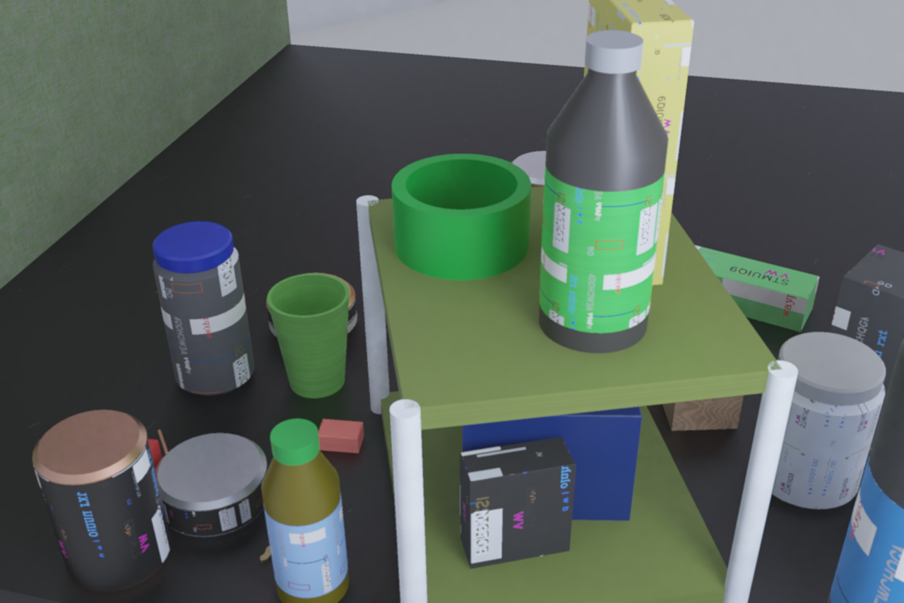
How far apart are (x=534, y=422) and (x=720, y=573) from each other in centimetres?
16.6

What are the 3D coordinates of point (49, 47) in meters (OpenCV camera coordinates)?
(-0.428, -0.270, 1.077)

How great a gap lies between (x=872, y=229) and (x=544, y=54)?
98.54 inches

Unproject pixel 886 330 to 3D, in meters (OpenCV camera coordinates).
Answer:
(0.328, 0.022, 0.764)

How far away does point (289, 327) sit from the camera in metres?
0.843

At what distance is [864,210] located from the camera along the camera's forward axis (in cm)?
117.3

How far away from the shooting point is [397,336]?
0.618m

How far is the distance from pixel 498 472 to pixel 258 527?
20.9 centimetres

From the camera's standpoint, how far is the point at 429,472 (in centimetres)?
78.7

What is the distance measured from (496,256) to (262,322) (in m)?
0.392

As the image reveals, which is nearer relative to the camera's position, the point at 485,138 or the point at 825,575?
the point at 825,575

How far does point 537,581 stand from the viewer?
694mm

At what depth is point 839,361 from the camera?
2.411 feet

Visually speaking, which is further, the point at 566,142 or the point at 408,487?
the point at 408,487

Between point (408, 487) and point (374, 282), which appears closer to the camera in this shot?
point (408, 487)

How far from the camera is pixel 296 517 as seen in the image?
645 millimetres

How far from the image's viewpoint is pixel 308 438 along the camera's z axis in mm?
636

